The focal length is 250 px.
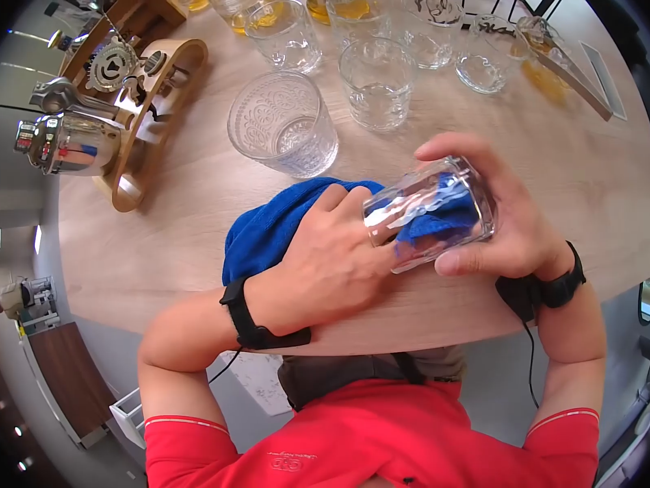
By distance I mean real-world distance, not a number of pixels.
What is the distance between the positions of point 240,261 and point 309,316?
91 millimetres

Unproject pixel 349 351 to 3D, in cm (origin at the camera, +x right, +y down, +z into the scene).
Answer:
(2.8, 12.7, 27.4)

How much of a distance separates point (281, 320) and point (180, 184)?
0.772 feet

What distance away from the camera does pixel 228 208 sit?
283 millimetres

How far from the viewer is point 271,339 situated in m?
0.216

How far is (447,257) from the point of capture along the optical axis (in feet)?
0.509

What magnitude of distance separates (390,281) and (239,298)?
153mm

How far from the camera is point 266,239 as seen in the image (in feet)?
0.768

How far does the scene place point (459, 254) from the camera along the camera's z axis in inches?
5.99

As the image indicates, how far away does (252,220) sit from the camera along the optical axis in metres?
0.235

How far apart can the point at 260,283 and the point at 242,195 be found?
0.393 feet

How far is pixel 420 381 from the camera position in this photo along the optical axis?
1.128 ft

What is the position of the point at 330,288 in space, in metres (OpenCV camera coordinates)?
(0.004, 0.035, 0.194)

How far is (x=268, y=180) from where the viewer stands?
0.898ft

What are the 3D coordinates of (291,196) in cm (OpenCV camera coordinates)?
(-3.1, -4.4, 23.0)

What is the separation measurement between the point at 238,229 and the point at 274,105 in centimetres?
12.9

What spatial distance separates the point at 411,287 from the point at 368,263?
0.310 feet

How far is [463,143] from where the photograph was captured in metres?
0.133
